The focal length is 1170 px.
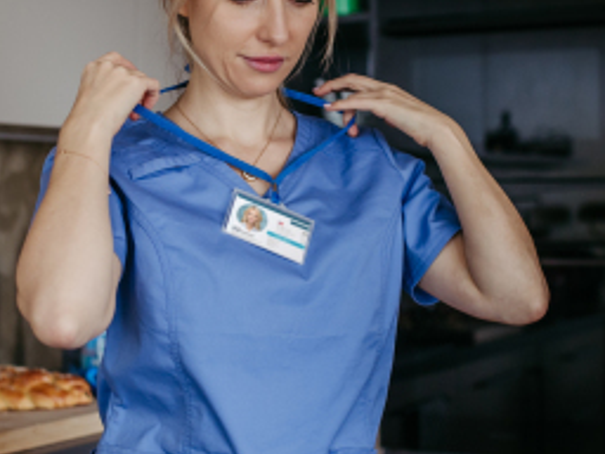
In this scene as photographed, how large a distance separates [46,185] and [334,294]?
0.31 meters

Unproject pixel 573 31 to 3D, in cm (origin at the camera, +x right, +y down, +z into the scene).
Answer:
(60, -43, 258)

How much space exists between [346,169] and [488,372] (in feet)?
4.85

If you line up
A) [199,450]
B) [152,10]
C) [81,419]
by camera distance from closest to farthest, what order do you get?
[199,450], [81,419], [152,10]

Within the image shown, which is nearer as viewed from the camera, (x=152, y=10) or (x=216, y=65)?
(x=216, y=65)

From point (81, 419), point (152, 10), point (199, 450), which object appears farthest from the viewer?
point (152, 10)

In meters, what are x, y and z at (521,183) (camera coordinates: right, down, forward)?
(0.49, -0.10, 2.61)

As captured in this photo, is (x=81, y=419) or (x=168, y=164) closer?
(x=168, y=164)

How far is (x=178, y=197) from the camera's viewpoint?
3.94 feet

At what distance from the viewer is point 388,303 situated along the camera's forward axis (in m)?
1.25

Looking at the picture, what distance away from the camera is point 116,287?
45.9 inches

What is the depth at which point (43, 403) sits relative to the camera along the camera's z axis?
85.1 inches

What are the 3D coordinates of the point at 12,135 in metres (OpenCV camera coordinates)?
(-0.61, -0.19, 2.49)

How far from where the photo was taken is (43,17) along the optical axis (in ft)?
7.50

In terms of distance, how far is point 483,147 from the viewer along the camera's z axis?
265 centimetres

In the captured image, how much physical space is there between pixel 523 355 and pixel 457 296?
136 cm

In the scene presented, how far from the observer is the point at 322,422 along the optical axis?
1.16 metres

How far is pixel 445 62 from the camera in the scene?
2.70m

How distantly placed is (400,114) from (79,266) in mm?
412

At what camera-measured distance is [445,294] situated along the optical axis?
1364mm

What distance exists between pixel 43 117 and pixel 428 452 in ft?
3.91

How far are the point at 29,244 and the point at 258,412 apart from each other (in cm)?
27
